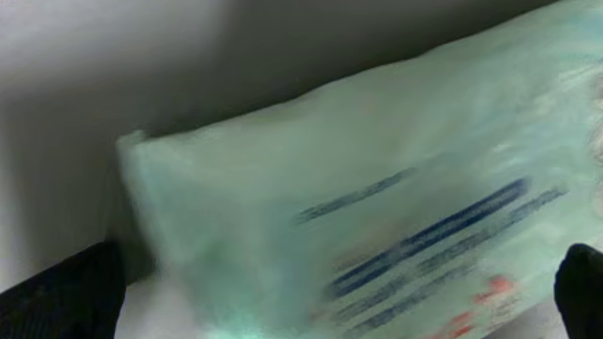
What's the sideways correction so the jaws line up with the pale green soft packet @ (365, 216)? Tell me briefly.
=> From here, 0.007 m right.
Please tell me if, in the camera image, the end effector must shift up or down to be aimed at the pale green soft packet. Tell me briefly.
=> The gripper should go up.
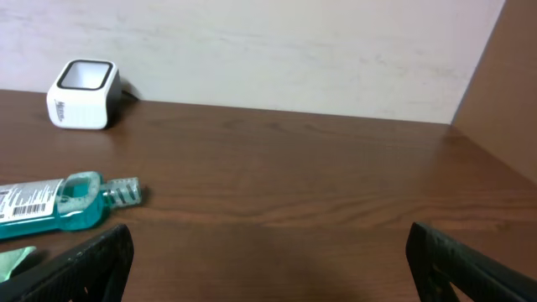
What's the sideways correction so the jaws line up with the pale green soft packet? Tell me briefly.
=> From here, 0.210 m left.
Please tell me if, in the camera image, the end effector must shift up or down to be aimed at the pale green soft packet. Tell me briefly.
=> The gripper should go down.
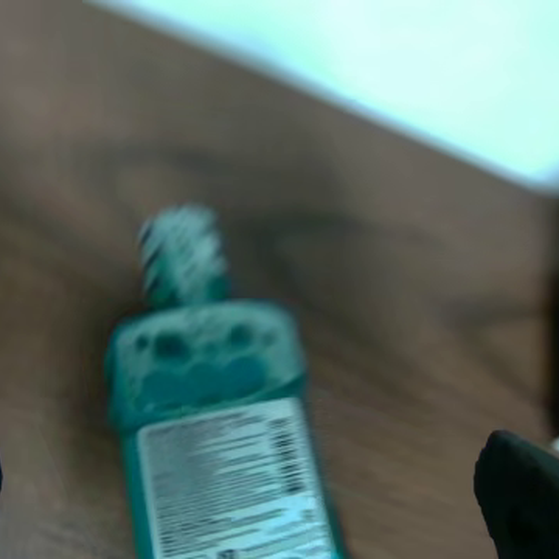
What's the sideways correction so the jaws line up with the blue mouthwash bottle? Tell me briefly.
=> From here, 0.009 m left.
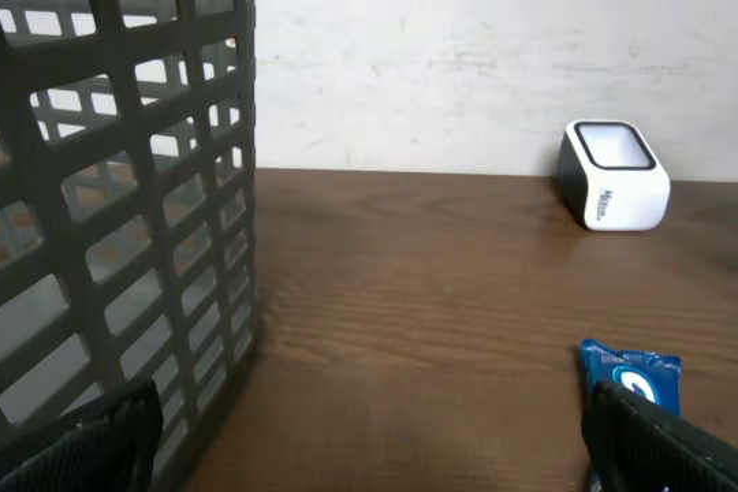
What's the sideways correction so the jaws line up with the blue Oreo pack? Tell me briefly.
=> From here, 0.180 m right.
